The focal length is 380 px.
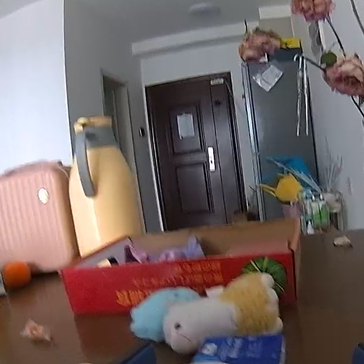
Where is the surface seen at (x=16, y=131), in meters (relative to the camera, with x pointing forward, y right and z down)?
(3.103, -1.466, -0.493)

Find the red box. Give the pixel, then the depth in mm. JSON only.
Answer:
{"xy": [178, 279], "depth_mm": 450}

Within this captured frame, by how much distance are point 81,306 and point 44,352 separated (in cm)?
11.0

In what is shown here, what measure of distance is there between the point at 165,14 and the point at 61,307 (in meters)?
3.999

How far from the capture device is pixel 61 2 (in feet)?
9.779

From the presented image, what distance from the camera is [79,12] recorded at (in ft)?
10.720

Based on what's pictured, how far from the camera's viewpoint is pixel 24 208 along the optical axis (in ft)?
2.584

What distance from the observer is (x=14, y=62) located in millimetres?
3086

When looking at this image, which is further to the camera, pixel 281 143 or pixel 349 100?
pixel 281 143

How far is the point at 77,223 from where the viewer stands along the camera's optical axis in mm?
745

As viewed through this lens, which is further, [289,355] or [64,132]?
[64,132]

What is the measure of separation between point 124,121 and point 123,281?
163.73 inches

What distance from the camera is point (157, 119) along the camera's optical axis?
5137mm

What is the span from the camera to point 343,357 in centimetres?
27.8

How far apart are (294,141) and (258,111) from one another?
402 millimetres

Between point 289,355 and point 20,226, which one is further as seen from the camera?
point 20,226

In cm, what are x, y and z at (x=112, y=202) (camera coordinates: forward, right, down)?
(71.9, -13.3, 3.6)

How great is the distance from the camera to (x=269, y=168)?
10.473 ft
